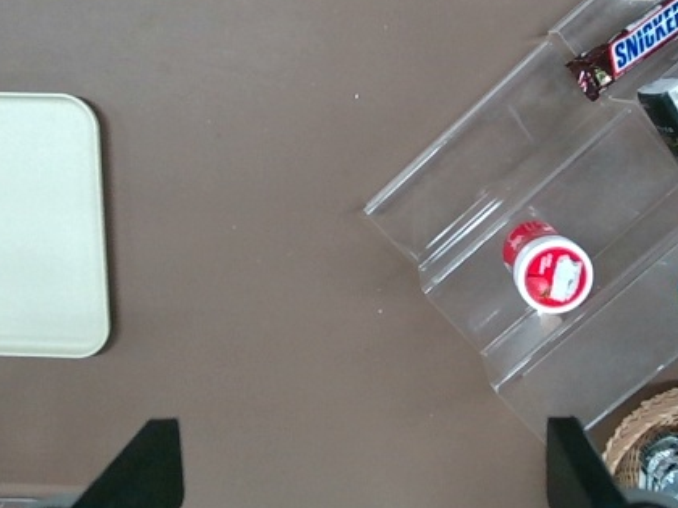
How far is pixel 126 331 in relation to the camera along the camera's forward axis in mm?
662

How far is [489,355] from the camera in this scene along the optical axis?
0.54m

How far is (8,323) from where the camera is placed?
675 mm

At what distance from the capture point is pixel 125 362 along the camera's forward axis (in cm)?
67.1

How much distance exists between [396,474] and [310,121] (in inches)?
14.27

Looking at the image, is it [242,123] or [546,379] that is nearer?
[546,379]

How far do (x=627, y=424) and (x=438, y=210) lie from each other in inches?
10.59

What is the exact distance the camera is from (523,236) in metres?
0.45

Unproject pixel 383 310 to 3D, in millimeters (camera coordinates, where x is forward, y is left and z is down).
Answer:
(621, -43, 54)

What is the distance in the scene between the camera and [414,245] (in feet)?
1.97

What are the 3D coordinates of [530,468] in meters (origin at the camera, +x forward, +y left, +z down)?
(0.653, -0.194, 0.217)

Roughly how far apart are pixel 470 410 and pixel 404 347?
0.302 feet

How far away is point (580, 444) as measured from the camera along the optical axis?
0.12 m

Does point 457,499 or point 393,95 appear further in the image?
point 457,499

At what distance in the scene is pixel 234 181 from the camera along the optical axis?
2.002 feet

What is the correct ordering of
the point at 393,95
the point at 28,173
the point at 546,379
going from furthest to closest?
the point at 28,173
the point at 393,95
the point at 546,379

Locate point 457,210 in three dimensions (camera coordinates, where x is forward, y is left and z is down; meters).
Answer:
(0.589, -0.110, -0.040)

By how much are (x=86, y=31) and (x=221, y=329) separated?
11.92 inches

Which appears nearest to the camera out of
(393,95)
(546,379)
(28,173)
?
(546,379)

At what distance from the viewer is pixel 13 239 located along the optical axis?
2.142ft

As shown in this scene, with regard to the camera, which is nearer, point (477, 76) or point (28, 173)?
point (477, 76)

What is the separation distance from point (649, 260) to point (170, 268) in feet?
1.43

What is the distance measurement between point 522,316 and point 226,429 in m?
0.32
